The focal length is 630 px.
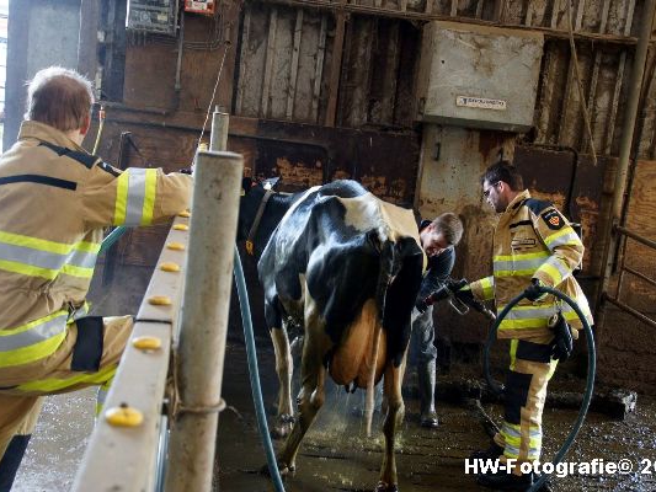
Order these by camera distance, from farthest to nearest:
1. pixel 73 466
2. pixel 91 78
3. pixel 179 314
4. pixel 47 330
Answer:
pixel 91 78, pixel 73 466, pixel 47 330, pixel 179 314

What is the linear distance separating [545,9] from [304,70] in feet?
8.84

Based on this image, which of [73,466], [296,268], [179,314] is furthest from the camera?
[296,268]

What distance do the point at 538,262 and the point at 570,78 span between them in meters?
3.55

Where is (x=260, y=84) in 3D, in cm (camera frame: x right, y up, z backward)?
(-72, 173, -674)

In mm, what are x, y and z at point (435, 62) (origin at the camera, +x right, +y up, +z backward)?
(1050, 1803, -6145)

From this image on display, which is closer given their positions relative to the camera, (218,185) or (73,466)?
(218,185)

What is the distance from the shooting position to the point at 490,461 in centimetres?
432

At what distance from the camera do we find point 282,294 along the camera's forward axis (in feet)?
15.0

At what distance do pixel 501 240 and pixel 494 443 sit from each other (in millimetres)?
1481

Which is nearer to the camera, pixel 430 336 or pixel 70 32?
pixel 430 336

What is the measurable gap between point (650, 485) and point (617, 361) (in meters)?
2.81

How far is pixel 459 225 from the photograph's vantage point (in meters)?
4.44

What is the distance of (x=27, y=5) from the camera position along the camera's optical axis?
6492mm

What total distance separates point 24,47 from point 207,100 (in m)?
1.96

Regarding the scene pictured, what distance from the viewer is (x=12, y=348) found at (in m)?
2.25

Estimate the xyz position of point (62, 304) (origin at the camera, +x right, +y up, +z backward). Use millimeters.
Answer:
(-1013, -223, -2412)

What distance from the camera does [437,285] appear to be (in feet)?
15.5

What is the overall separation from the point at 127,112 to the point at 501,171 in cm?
392

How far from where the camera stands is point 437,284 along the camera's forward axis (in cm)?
471

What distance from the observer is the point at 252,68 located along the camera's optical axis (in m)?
6.71

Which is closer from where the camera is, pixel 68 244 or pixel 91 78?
pixel 68 244

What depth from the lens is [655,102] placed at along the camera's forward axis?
22.9 feet
